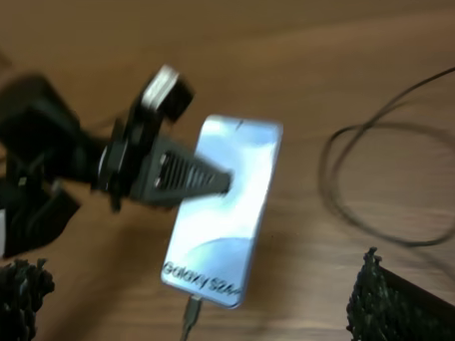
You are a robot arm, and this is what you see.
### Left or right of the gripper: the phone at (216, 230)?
Right.

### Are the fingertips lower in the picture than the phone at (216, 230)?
Yes.

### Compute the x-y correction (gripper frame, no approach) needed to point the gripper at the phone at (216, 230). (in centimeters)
1.2 cm right, 9.9 cm down.

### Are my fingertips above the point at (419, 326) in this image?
Yes.

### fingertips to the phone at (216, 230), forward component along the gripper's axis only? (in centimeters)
15.6 cm.

